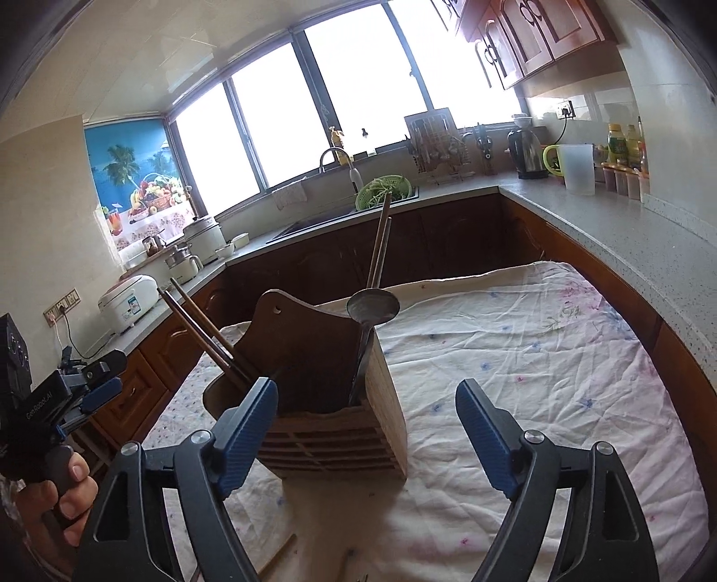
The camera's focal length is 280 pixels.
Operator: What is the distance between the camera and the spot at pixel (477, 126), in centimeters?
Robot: About 113.3 centimeters.
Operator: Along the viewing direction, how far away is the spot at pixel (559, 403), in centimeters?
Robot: About 21.9 centimeters.
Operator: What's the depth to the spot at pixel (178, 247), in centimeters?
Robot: About 141.7 centimeters.
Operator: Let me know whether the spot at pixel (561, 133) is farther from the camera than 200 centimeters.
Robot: No.
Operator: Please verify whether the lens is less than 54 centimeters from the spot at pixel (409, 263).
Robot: No.
